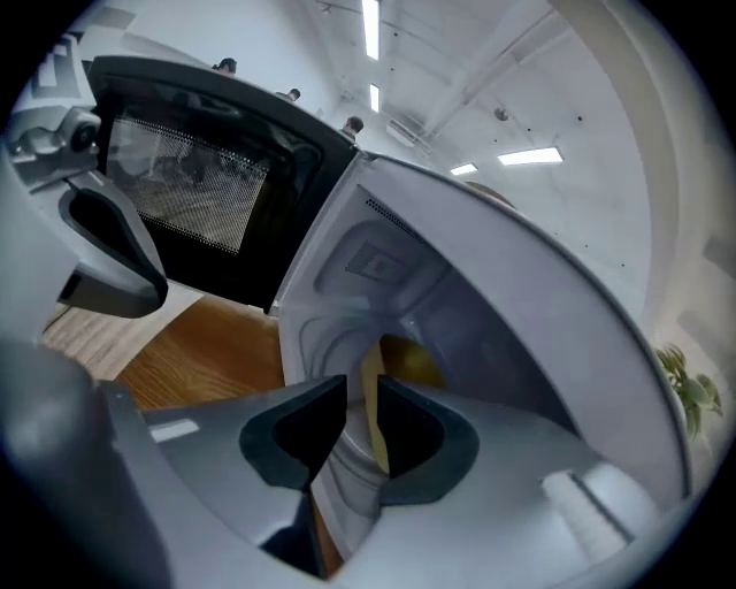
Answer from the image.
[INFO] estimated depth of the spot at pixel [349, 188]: 14.8 cm
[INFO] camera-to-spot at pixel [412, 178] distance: 9.3 cm
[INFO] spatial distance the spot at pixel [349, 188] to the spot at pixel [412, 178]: 7.6 cm
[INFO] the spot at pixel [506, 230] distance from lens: 5.2 cm
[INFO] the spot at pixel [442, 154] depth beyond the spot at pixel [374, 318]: 350.7 cm
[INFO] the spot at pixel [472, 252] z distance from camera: 6.2 cm
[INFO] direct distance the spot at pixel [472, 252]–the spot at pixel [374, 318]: 26.2 cm
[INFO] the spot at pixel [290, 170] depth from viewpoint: 13.3 cm
